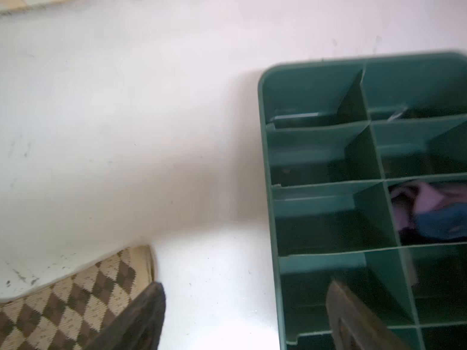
Question: Mirror the photo across its vertical centre line. From the purple sock at (445, 208), which way is the tan argyle sock at (53, 311) now, left or right?
Answer: Right.

Question: Which side of the purple sock at (445, 208) needs a block so the tan argyle sock at (53, 311) can't slide sideways into it, right or left, from the camera's view?
Answer: Left.

